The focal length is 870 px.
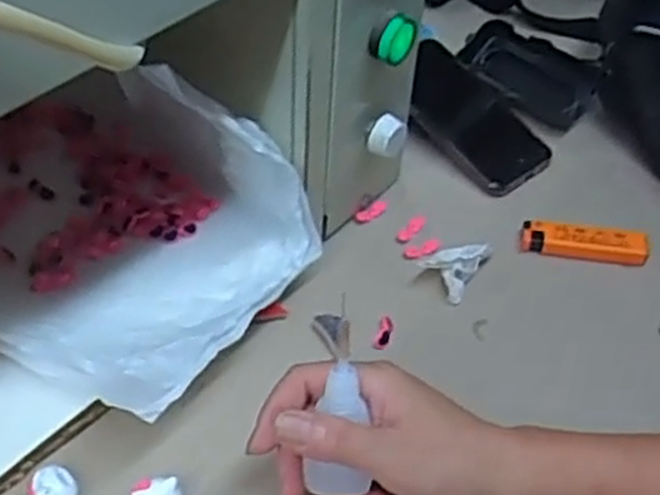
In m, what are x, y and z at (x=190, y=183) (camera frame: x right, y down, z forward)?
(-0.096, -0.044, 0.596)

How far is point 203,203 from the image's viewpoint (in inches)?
22.92

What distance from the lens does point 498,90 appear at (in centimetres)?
70.2

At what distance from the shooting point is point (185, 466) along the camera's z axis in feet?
1.534

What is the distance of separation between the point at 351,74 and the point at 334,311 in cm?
14.8

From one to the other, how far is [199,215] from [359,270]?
0.113 metres

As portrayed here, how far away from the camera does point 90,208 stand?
0.576 m

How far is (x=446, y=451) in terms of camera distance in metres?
0.411

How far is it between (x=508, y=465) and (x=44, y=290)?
29.7 centimetres

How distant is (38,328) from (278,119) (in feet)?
0.603

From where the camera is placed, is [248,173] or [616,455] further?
[248,173]

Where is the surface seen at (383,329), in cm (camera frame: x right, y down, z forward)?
(3.3, 5.1, 54.0)

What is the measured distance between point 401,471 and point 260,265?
18.9 cm

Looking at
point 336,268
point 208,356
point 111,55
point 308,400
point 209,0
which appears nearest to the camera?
point 111,55

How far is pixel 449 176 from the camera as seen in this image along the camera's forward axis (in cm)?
63.9

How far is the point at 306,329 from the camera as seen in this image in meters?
0.540

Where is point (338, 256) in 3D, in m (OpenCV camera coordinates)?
(0.005, 0.007, 0.588)

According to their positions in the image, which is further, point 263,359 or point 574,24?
point 574,24

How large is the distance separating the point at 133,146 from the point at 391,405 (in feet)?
0.953

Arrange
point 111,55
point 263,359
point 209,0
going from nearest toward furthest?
1. point 111,55
2. point 209,0
3. point 263,359

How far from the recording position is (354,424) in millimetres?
405

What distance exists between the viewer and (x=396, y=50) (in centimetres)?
51.4

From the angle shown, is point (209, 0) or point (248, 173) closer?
point (209, 0)
